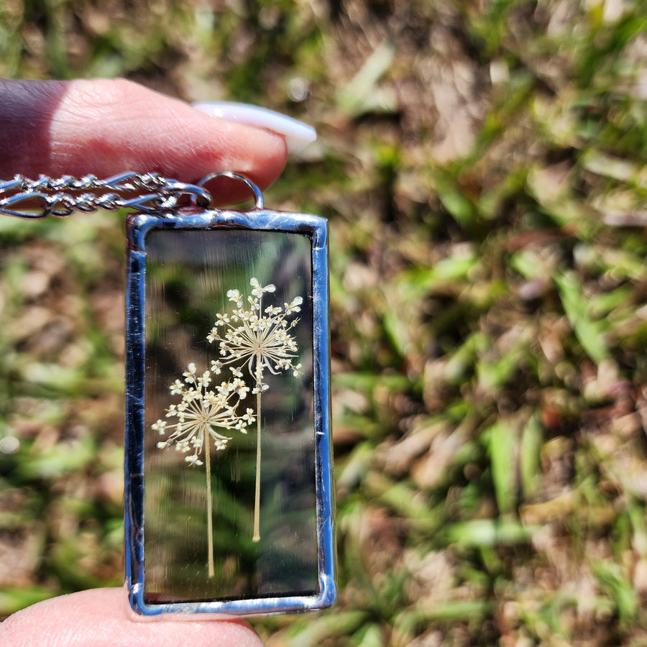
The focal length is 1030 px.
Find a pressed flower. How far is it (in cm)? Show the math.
Location: (256, 352)
Edge pixels: (256, 279), (256, 540)
Span in the image = 540 − 279 = 261 px
Real span ≈ 3.2 cm
Distance = focal length × real span ÷ span in the image = 1030 × 3.2 ÷ 261 = 12.6 cm
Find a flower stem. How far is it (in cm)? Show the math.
Location: (257, 471)
Edge pixels: (256, 540), (259, 391)
Span in the image = √((259 − 256)² + (540 − 391)²) = 149 px
Real span ≈ 1.9 cm
Distance = focal length × real span ÷ span in the image = 1030 × 1.9 ÷ 149 = 13.1 cm
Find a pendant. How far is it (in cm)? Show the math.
Location: (229, 413)
Edge pixels: (226, 211), (229, 614)
Span in the image = √((229 − 226)² + (614 − 211)²) = 403 px
Real span ≈ 5.0 cm
Distance = focal length × real span ÷ span in the image = 1030 × 5.0 ÷ 403 = 12.8 cm
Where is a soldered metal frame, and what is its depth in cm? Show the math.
Location: (136, 410)
Edge pixels: (219, 212), (231, 615)
Span in the image = √((231 − 219)² + (615 − 212)²) = 403 px
Real span ≈ 5.0 cm
Distance = focal length × real span ÷ span in the image = 1030 × 5.0 ÷ 403 = 12.8 cm
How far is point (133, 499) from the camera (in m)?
0.126
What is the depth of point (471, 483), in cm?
15.9
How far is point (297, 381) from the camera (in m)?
0.128
